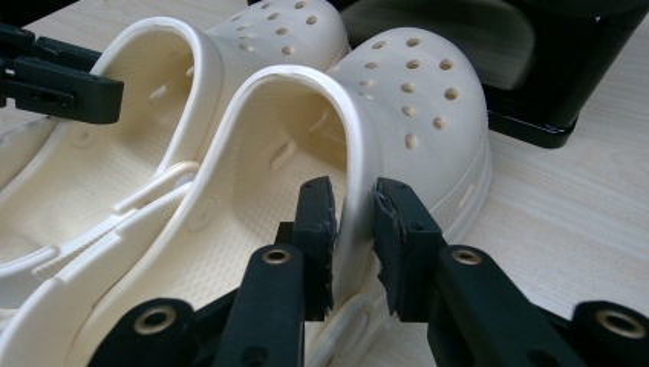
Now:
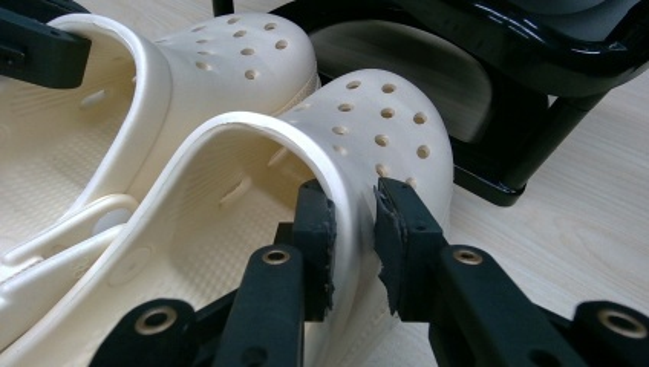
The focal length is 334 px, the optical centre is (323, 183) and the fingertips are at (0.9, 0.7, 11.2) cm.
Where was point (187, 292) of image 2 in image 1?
[250, 239]
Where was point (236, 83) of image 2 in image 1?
[275, 59]
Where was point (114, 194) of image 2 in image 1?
[185, 161]
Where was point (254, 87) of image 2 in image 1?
[291, 61]
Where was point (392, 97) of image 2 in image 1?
[417, 49]
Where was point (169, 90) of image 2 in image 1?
[220, 71]
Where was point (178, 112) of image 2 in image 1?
[229, 89]
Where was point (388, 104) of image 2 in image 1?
[413, 56]
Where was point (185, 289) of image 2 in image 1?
[248, 237]
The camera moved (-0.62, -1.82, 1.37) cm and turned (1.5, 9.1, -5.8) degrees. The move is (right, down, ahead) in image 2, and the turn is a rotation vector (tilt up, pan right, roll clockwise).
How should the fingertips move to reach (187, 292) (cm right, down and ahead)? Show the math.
In image 1: (250, 239)
Lens distortion: small
Corrected for the turn = (250, 239) rotated by (-1.5, -9.1, 5.8) degrees = (185, 240)
Shift in y = 240 - 292 = -52 px
Pixels from centre = 240 - 183 = 57 px
Depth = (focal length * move down - pixels from centre * move ahead) / shift = (334 * (-1.82) - 57 * 1.37) / (-52) = (-607.88 - 78.09) / (-52) = -685.97 / (-52) = 13.2 cm
Right of the camera = (x - centre x) * depth / focal length = (187 - 323) * 13.2 / 334 = -5.4 cm
Down from the camera = (y - centre y) * depth / focal length = (292 - 183) * 13.2 / 334 = 4.3 cm
Offset = (right, down, depth) - fingertips = (-5.4, 4.3, 13.2) - (0.9, 0.7, 11.2) = (-6.3, 3.6, 2.0) cm
Would closing now pinch that exact spot? no
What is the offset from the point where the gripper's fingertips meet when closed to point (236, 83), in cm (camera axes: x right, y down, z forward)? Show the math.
In image 1: (275, 59)
Lens distortion: small
Corrected for the turn = (275, 59) rotated by (-1.5, -9.1, 5.8) degrees = (233, 58)
Shift in y = 58 - 83 = -25 px
Pixels from centre = 58 - 183 = -125 px
Depth = (focal length * move down - pixels from centre * move ahead) / shift = (334 * (-1.82) - (-125) * 1.37) / (-25) = (-607.88 - (-171.25)) / (-25) = -436.63 / (-25) = 17.5 cm
Right of the camera = (x - centre x) * depth / focal length = (236 - 323) * 17.5 / 334 = -4.6 cm
Down from the camera = (y - centre y) * depth / focal length = (83 - 183) * 17.5 / 334 = -5.2 cm
Offset = (right, down, depth) - fingertips = (-4.6, -5.2, 17.5) - (0.9, 0.7, 11.2) = (-5.5, -5.9, 6.3) cm
Would closing now pinch that exact spot? no
